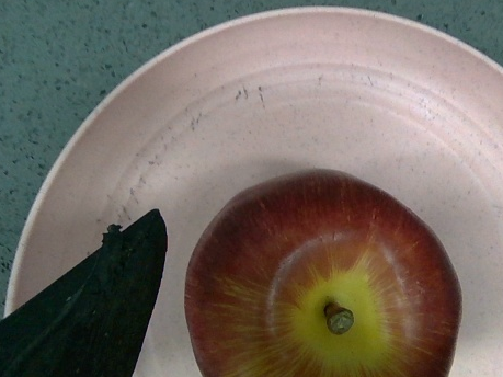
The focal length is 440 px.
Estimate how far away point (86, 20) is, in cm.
20.4
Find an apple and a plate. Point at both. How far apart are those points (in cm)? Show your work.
Apple: at (322, 290), depth ~ 10.6 cm
Plate: at (372, 95), depth ~ 20.1 cm
Difference in the image plane ~ 6.5 cm
Depth difference = 20.1 - 10.6 = 9.5 cm
Straight-line distance = sqrt(difference in the image plane**2 + depth difference**2) = sqrt(6.5**2 + 9.5**2) = 11.5 cm
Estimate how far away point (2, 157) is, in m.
0.181
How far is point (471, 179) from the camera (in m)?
0.196
